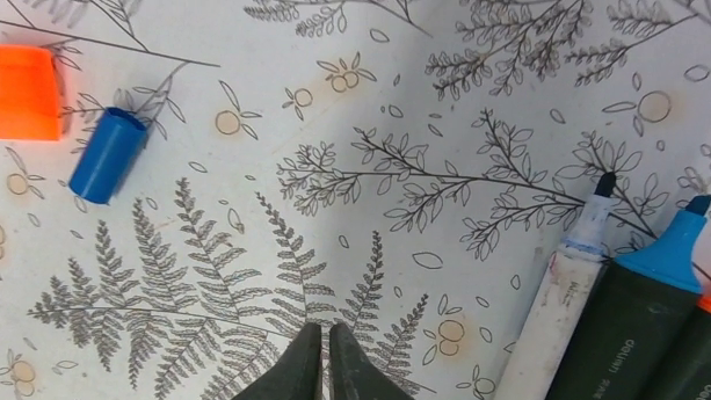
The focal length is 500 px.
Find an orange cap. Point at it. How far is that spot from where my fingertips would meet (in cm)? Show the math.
Where the fingertips would meet: pixel (324, 334), depth ~ 14.9 cm
Orange cap: pixel (16, 75), depth ~ 16.7 cm
Forward = object depth - fingertip depth = 16.7 - 14.9 = 1.8 cm
Right of the fingertips ~ -10.3 cm
Down from the fingertips ~ -8.4 cm
Distance = sqrt(forward**2 + right**2 + down**2) = sqrt(1.8**2 + (-10.3)**2 + (-8.4)**2) = 13.4 cm
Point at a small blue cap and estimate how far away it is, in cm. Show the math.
Position in the image: (115, 144)
Opposite edges: (87, 200), (130, 113)
Size in pixels = sqrt((130 - 87)**2 + (200 - 113)**2) = 97 px
Real size ~ 3.3 cm
Distance from the camera = focal length * real size / size in pixels = 500 * 3.3 / 97 = 17.0 cm
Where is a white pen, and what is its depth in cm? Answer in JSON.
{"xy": [573, 266], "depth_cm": 15.2}
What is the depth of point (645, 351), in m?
0.153
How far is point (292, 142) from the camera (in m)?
0.170
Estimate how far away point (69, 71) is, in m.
0.176
